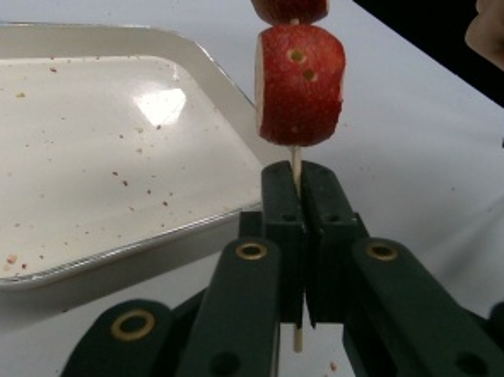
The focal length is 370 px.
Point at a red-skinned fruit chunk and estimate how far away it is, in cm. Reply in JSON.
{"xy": [299, 52], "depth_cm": 8.3}
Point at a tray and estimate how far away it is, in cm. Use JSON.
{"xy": [81, 149], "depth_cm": 16.8}
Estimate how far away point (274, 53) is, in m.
0.084
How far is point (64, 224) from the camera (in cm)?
14.0
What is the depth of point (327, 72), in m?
0.084
